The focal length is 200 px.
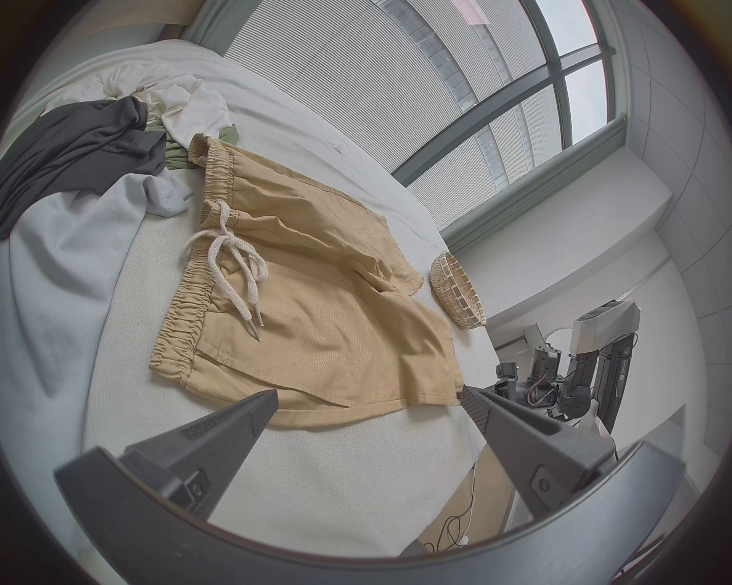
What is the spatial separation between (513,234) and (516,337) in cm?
125.7

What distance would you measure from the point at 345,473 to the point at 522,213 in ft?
7.703

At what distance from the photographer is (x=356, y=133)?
1.014 metres

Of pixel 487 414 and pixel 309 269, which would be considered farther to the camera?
pixel 309 269

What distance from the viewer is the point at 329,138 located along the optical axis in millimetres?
629

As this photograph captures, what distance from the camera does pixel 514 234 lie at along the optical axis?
164.4 centimetres

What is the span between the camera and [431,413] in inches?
11.51

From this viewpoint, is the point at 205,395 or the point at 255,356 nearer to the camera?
the point at 205,395

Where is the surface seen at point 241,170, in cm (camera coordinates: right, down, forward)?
(-13.0, -12.9, 16.5)

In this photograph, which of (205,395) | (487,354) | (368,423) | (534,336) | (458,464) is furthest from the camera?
(534,336)

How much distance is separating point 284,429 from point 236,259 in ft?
0.530

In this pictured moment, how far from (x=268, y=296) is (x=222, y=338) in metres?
0.065

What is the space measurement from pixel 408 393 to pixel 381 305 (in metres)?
0.141

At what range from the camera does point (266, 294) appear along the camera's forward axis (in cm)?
18.6

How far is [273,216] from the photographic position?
0.189m

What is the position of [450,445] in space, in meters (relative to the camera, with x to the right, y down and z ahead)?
(0.154, 0.276, 0.285)

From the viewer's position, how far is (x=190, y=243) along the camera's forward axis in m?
0.135

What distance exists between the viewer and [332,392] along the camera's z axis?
193 mm

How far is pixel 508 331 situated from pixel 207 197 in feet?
9.251

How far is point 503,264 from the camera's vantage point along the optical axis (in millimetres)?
1707

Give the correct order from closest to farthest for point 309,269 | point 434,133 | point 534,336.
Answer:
point 309,269 → point 434,133 → point 534,336

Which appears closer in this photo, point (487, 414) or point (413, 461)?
point (487, 414)

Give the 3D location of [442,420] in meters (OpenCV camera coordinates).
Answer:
(0.140, 0.230, 0.305)
